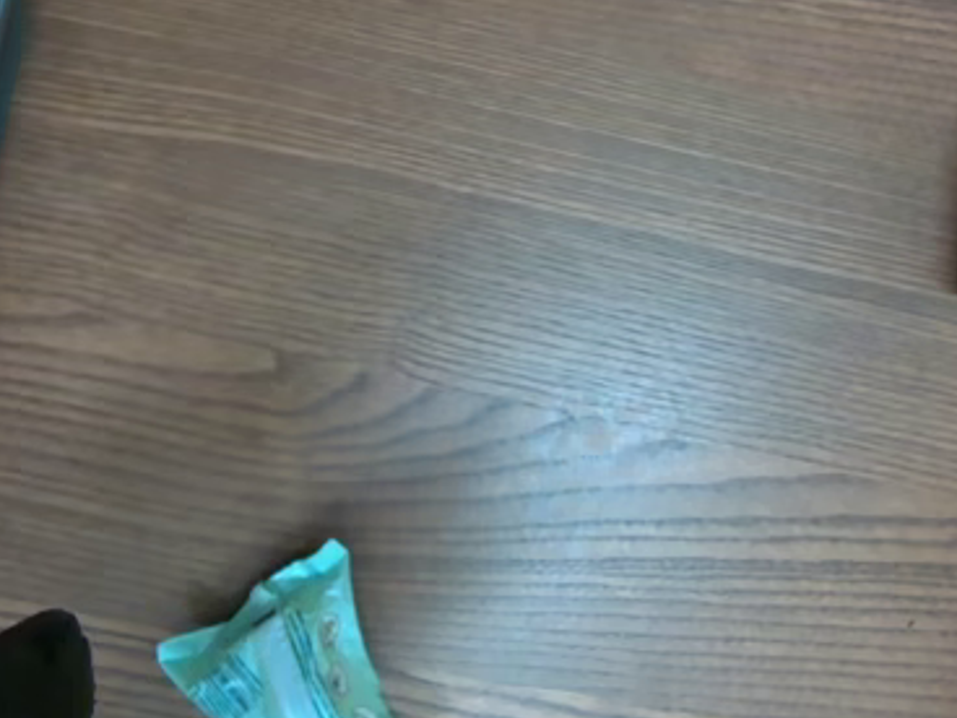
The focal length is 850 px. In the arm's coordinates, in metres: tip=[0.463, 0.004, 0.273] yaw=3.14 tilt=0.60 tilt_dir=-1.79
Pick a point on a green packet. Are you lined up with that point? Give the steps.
Green packet: pixel (274, 672)
Where the gripper would land if lowered vertically: (426, 521)
Error right in the picture ~ -0.056 m
Error up in the picture ~ -0.053 m
Picture right, in the arm's axes = (cos(yaw), sin(yaw)) = (cos(3.14), sin(3.14)) = (-1.000, 0.002)
Picture up, in the arm's axes = (-sin(yaw), cos(yaw)) = (-0.002, -1.000)
Move = error right * picture right + error up * picture up = -0.056 * (-1.000, 0.002) + (-0.053) * (-0.002, -1.000) = (0.056, 0.053) m
Target = tip + move = (0.463, 0.004) + (0.056, 0.053) = (0.519, 0.057) m
Distance to move = sqrt(0.056**2 + 0.053**2) = 0.077 m
Lined up (within 0.02 m)? 0.077 >= 0.02, so no
